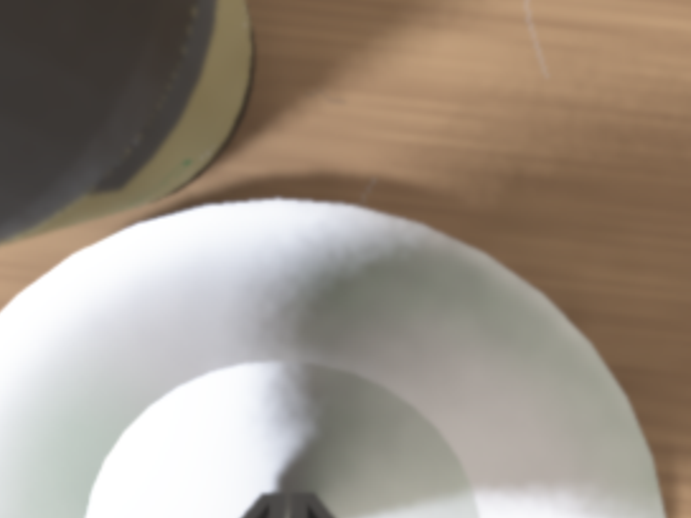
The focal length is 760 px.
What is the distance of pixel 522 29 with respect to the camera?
149 millimetres

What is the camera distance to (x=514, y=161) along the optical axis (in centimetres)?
15.2

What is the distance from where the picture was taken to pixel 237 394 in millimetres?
150

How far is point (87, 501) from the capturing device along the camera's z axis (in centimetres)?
15.1

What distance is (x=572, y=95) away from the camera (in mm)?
151

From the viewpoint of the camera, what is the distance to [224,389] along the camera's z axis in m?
0.150

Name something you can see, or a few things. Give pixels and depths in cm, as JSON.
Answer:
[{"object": "plate", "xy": [283, 399], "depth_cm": 15.1}]

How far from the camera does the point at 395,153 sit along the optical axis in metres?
0.150
